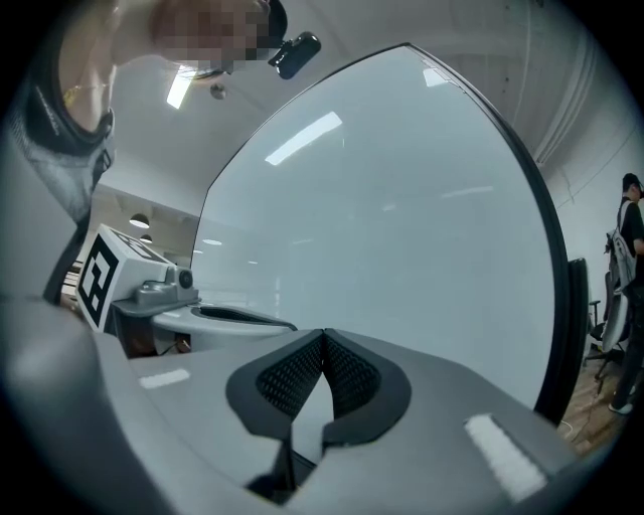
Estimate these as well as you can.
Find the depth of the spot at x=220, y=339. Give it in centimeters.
8.3 cm
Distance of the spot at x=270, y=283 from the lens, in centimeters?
23.8 cm
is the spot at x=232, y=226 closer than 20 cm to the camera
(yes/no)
no
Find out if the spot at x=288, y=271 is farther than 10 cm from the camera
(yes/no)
yes
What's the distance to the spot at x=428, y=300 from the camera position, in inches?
4.4 in
